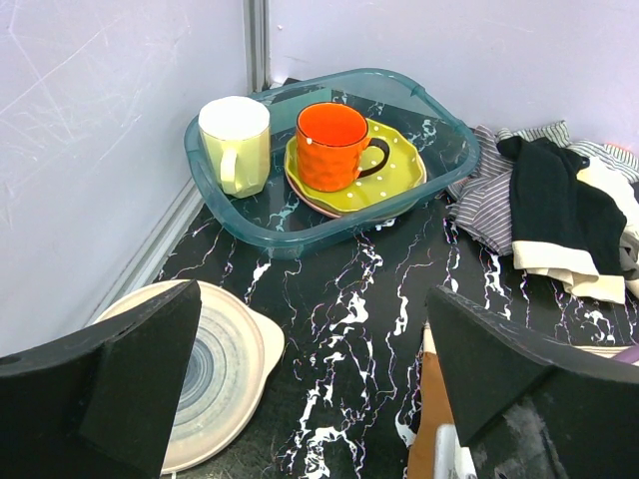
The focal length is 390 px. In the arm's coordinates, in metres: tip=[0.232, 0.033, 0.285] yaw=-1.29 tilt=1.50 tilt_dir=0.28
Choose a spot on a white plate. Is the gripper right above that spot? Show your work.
White plate: at (238, 346)
Spot straight below the gripper: (291, 432)
Offset right in the image ≈ -0.061 m
Offset up in the image ≈ 0.078 m
Image right, in the arm's axes = (cos(yaw), sin(yaw)) = (cos(-1.29), sin(-1.29)) = (0.277, -0.961)
Image up, in the arm's axes = (-sin(yaw), cos(yaw)) = (0.961, 0.277)
Move = offset right × image right + offset up × image up = -0.061 × (0.277, -0.961) + 0.078 × (0.961, 0.277) = (0.058, 0.080) m
Goal = tip + move = (0.232, 0.033) + (0.058, 0.080) = (0.290, 0.113) m
Distance to move = √(0.058² + 0.080²) = 0.099 m
Lined up (within 0.02 m)? 0.099 ≥ 0.02, so no
